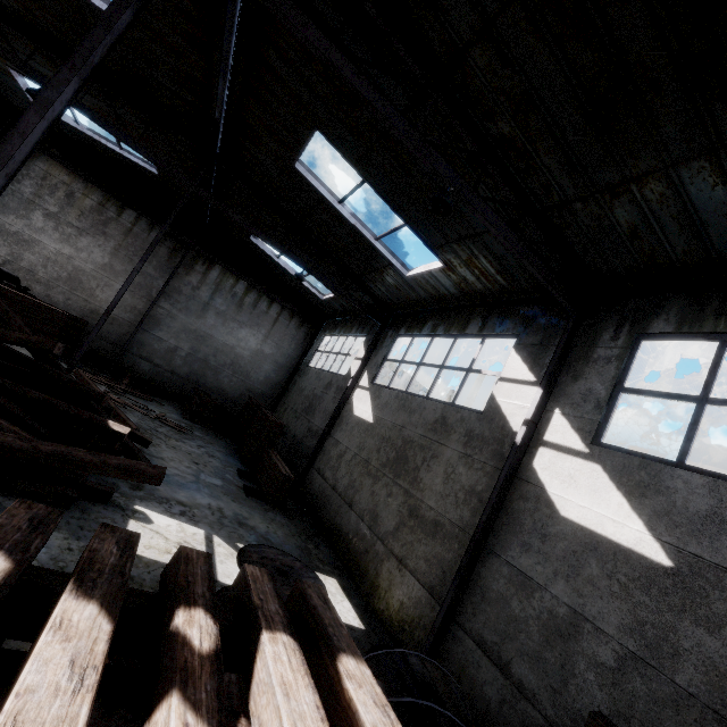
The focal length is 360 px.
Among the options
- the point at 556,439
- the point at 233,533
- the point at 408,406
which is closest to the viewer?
the point at 556,439

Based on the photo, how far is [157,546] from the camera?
6055mm

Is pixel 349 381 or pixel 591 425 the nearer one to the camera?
pixel 591 425

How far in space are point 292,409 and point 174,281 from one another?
8.77m

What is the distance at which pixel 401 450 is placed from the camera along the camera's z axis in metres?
9.70

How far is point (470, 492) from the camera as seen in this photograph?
725 cm

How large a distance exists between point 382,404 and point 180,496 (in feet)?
20.0

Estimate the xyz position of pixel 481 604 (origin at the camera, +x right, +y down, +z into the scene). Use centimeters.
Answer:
(193, 397, 598)

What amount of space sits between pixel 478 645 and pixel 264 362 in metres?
17.1

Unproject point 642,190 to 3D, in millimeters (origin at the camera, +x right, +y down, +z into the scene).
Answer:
(3953, -2455, 5152)

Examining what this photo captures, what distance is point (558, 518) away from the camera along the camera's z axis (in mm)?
5688

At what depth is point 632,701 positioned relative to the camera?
13.4 ft

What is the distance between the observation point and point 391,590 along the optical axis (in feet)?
25.0

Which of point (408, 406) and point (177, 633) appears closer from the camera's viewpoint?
point (177, 633)

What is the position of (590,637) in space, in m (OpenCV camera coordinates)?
(2.91, 3.52, 4.66)

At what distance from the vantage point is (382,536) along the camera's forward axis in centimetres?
863

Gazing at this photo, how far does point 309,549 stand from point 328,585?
150cm

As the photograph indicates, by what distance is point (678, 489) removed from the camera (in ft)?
15.4

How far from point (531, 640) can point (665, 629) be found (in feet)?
5.61

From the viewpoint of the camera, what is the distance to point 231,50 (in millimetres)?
7238

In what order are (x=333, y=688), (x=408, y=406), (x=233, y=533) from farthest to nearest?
(x=408, y=406) → (x=233, y=533) → (x=333, y=688)

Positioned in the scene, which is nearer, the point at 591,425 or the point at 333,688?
the point at 333,688

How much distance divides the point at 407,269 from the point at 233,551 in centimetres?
870
